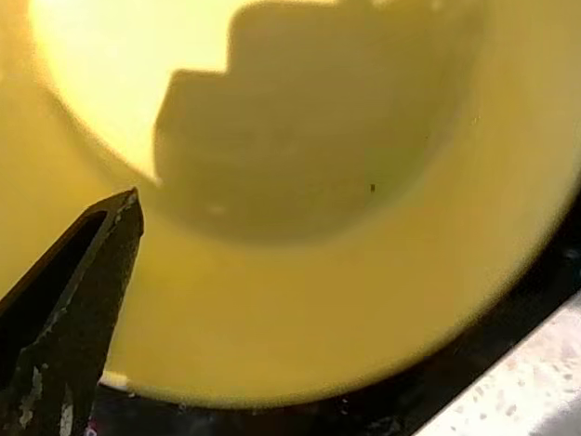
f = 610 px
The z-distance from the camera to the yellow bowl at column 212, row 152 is 16 cm.
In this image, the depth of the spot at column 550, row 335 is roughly 15 cm.
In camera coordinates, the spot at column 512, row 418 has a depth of 15 cm.
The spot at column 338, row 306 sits 14 cm from the camera.
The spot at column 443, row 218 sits 14 cm from the camera.
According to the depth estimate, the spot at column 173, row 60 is 14 cm from the camera.
